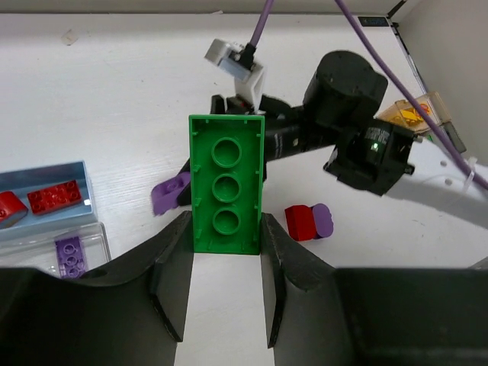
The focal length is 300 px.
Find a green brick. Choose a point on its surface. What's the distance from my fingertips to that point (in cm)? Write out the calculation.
Where the fingertips would meet: at (227, 219), depth ≈ 14.9 cm
Green brick: at (226, 179), depth ≈ 13.8 cm
Ahead = object depth - fingertip depth = 13.8 - 14.9 = -1.1 cm
Right of the fingertips ≈ 0.0 cm
Down from the fingertips ≈ -2.0 cm
Total distance = √(ahead² + right² + down²) = √((-1.1)² + 0.0² + (-2.0)²) = 2.3 cm
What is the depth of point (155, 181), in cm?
49.6
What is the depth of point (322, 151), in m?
0.63
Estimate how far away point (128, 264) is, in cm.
8.2
